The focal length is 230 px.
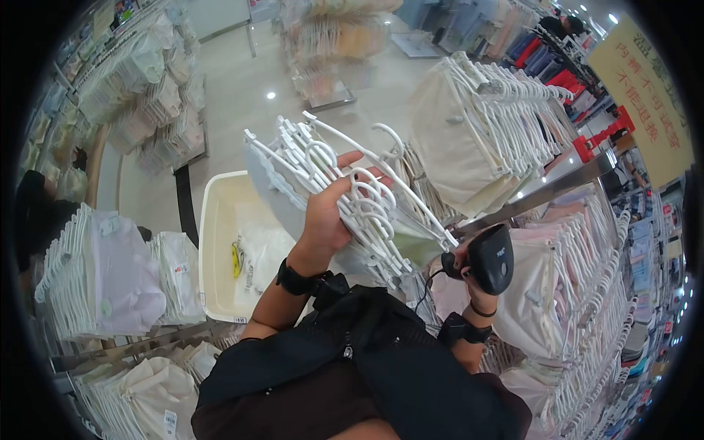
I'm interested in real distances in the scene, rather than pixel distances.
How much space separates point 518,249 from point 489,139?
22.0cm

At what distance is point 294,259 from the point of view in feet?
0.924

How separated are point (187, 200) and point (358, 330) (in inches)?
74.56

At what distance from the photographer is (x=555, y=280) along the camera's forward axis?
32.0 centimetres

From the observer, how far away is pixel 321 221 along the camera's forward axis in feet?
0.852

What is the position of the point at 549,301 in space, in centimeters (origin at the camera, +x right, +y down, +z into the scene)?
(37.7, 15.8, 30.2)

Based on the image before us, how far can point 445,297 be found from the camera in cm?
76.5

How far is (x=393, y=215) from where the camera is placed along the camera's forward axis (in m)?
0.312

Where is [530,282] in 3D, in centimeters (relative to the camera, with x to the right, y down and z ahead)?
(34.1, 12.2, 33.7)

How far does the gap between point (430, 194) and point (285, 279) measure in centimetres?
50.3

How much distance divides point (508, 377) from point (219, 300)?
39.09 inches

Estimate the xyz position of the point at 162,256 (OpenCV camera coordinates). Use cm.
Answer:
(-65.7, 11.9, 53.8)

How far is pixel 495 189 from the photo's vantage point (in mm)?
369

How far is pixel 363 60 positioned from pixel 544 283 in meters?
1.507

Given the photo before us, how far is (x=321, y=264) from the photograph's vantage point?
29.1cm

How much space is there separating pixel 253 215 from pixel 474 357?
995 mm

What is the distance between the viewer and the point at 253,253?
96.2 centimetres

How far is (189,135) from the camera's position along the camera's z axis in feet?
3.756
